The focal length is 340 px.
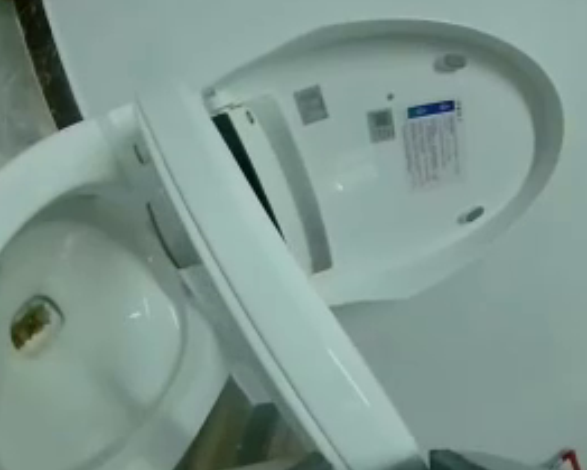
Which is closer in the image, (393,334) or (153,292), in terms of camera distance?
(153,292)

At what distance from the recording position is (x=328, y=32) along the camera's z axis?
1.375ft

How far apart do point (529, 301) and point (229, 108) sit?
730 millimetres

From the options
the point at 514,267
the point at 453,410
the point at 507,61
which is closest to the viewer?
the point at 507,61

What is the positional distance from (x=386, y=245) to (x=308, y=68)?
31.5 cm

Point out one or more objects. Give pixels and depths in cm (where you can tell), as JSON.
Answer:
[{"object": "lid", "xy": [413, 146], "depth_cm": 51.9}, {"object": "seat", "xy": [265, 305]}]

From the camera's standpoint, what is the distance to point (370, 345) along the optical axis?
2.648ft

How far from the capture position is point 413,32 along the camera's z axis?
42.9 cm

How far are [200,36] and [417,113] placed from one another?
38.6 cm

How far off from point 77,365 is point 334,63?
0.596 metres

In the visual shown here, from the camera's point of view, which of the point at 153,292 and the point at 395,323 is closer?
the point at 153,292

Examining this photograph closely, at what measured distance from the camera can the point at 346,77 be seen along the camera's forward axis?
480mm

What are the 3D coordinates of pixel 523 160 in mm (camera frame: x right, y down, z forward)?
(400, -150, 519)

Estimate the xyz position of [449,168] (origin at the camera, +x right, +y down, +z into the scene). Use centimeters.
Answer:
(25.5, -11.8, 53.0)

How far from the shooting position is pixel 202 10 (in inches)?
21.66

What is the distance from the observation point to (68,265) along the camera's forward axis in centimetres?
50.7

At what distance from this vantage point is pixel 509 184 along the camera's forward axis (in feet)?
1.761

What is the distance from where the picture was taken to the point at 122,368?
19.45 inches
